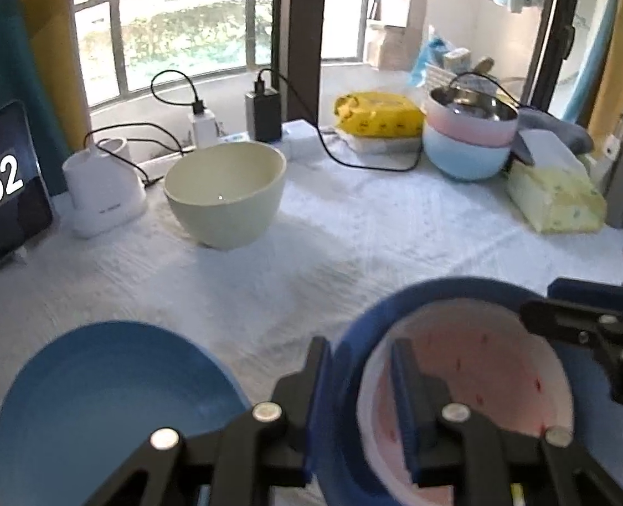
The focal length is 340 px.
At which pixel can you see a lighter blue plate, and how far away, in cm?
[99,417], 18.7 cm

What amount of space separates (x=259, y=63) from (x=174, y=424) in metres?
2.042

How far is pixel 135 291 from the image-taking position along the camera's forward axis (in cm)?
27.8

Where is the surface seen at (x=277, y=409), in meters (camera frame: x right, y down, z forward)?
(-0.009, 0.039, 0.079)

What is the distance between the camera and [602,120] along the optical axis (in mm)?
701

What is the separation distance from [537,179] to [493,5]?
2366 millimetres

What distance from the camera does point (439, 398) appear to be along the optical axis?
0.081 m

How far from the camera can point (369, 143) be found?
0.445 metres

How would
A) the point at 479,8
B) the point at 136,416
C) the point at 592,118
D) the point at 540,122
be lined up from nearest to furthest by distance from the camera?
the point at 136,416 → the point at 540,122 → the point at 592,118 → the point at 479,8

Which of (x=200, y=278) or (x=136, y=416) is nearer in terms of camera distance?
(x=136, y=416)

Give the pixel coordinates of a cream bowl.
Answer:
(224, 195)

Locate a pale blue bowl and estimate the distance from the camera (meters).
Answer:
[467, 160], 0.361 meters

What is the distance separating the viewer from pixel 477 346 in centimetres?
16.5

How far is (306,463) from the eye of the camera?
67mm

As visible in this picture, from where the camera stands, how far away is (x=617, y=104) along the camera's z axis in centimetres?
63.8

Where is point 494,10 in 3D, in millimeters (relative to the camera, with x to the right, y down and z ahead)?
(1212, -1757, 1682)

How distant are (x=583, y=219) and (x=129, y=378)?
0.492 metres

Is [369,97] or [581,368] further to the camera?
[369,97]

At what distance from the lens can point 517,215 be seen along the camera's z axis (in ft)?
1.164

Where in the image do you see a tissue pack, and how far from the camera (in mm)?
(554,201), 300 mm

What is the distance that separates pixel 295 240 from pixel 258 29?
1857mm
